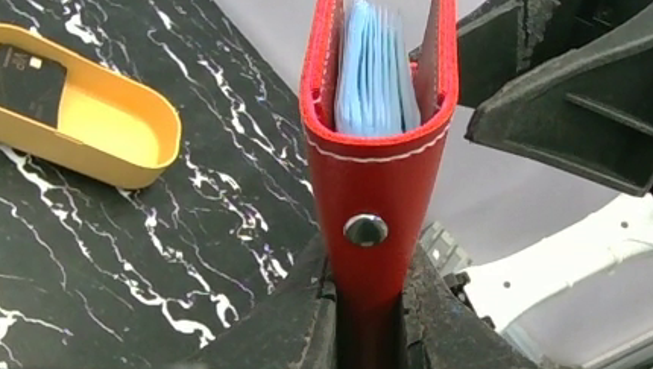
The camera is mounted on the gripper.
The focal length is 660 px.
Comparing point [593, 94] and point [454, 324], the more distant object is point [593, 94].
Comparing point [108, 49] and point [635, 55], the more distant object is point [108, 49].
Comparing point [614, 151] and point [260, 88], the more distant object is point [260, 88].
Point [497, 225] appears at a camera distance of 0.876 m.
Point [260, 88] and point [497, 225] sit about 0.362 m from each other.
